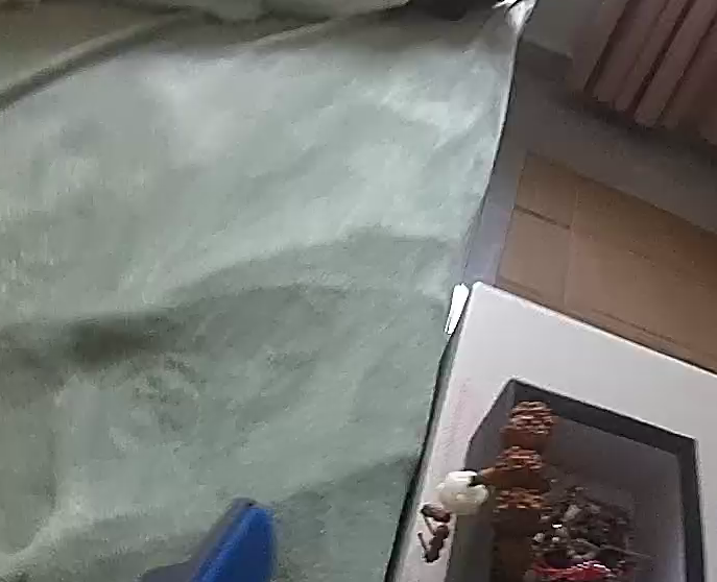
**Question:** Checking: how far is the spot at pixel 431,304 from the spot at pixel 635,257 in cm?
**Answer:** 101.6 cm

**Question:** am i right that the spot at pixel 252,268 is further from camera than the spot at pixel 261,477
**Answer:** yes

**Question:** So how much further back is the spot at pixel 438,72 than the spot at pixel 380,164, then in cm?
**Answer:** 15.1 cm

**Question:** What's the depth of the spot at pixel 635,257 in this frame in cm?
**Answer:** 126.5 cm

**Question:** Could you work out the distance between the spot at pixel 678,428 and the spot at pixel 438,72 in cm?
**Answer:** 44.0 cm

**Question:** Please give distance of the spot at pixel 261,477 from the spot at pixel 380,164. Give it in cm.
**Answer:** 28.0 cm

**Question:** depth of the spot at pixel 678,428
Give it in cm.
**Answer:** 36.7 cm

**Question:** Give the depth of the spot at pixel 431,304 relative to the camera. Give it in cm.
**Answer:** 40.5 cm

